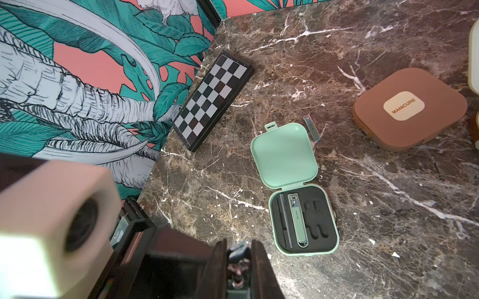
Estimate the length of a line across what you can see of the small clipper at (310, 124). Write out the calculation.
True size ≈ 5.7 cm
Opposite edges: (306, 115), (318, 141)
Apparent size = √((318 - 306)² + (141 - 115)²) = 29 px
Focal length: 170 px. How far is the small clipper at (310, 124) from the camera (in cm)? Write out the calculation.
Depth = focal length × true size / apparent size = 170 × 5.7 / 29 = 33.4 cm
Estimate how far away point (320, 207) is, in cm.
29.8
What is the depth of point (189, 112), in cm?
52.9
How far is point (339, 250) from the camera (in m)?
0.28
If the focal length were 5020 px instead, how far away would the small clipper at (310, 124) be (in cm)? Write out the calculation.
Depth = focal length × true size / apparent size = 5020 × 5.7 / 29 = 986.7 cm
